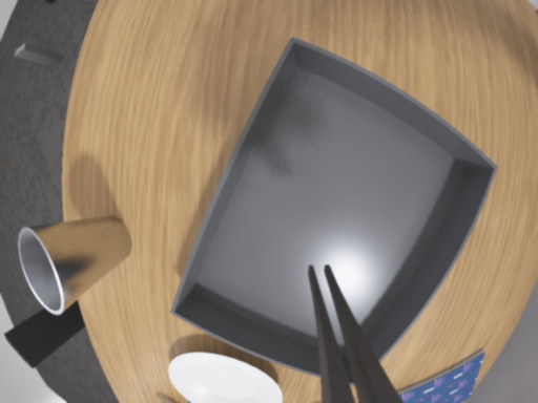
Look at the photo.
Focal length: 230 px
* **closer to fingertips, the spot at (106, 256) vs the tray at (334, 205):** tray
* **the plate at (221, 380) forward offset from the jaw tips along the approach axis (cm):** 4.6
* **TCP correction for the cup (cm; count right and down as positive):** [-17.8, 1.5]
* **EE-frame vertical error the spot at (164, 70) (cm; use signs: + is down):** -12.8
* **wrist image vertical delta from the gripper's centerline to the plate (cm; count down as positive):** 22.7
